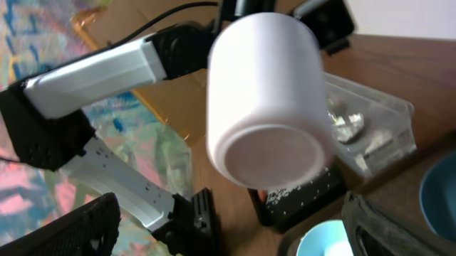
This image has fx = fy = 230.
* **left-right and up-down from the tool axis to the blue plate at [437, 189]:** Right by 30 centimetres / down by 14 centimetres
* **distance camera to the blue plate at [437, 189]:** 33 centimetres
